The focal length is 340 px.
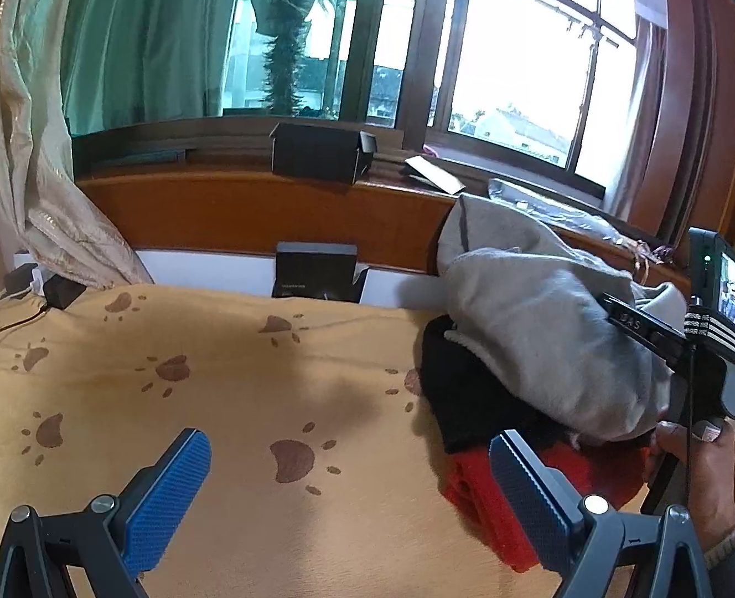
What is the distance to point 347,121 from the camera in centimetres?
47.3

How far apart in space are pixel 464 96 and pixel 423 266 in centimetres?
188.7

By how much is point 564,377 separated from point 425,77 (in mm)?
435

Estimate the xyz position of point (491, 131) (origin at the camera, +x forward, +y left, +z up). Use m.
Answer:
(1.916, -0.810, 1.096)

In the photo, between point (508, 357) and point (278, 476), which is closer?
point (278, 476)

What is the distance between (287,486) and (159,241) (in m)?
0.391

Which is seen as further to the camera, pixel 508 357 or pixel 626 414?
pixel 508 357

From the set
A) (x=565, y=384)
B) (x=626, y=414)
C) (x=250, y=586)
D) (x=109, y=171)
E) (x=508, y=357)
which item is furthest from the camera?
(x=109, y=171)

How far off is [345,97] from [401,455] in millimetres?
492

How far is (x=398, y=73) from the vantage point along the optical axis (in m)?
0.431

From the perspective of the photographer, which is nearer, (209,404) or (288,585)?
(288,585)

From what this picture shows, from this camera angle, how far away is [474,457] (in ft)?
0.771

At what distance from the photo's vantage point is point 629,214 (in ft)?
5.788

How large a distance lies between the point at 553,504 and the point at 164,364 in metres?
0.371

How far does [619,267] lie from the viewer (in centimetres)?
44.6

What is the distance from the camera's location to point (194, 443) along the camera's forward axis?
91 millimetres

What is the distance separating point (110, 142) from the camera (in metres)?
0.419

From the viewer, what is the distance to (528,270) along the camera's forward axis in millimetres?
293

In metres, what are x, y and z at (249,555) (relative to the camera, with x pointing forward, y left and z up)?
(0.179, 0.082, -0.179)

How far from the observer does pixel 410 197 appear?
1.349ft

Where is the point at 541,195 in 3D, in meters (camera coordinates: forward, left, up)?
(0.482, -0.282, 0.172)

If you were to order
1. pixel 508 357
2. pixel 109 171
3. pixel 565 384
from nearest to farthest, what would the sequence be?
pixel 565 384 < pixel 508 357 < pixel 109 171

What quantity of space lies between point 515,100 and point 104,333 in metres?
2.362
